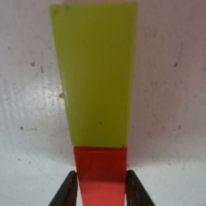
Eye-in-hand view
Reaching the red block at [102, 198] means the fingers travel 0.2 cm to the left, 1.2 cm down and 0.5 cm back.
